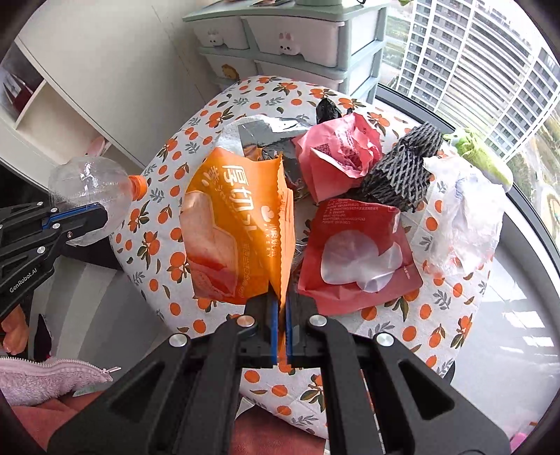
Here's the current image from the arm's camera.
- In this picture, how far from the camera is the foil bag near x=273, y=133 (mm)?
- 239 mm
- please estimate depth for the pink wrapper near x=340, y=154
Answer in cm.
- 24.7 cm
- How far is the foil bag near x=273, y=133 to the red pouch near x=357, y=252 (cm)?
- 16.5 cm
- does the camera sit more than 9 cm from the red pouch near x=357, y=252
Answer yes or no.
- yes
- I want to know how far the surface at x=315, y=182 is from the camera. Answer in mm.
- 257 mm
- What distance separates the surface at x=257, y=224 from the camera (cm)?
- 10.0 cm
